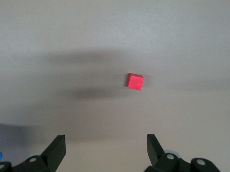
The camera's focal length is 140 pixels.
- vertical error from the gripper's centerline to the red cube at pixel column 135, row 81, wrist view: Up: 4.9 centimetres.
- sideways offset of the red cube at pixel column 135, row 81 from fingertips: Right: 6.4 centimetres.
- forward fingertip travel left to the red cube at pixel column 135, row 81: 20.3 centimetres.
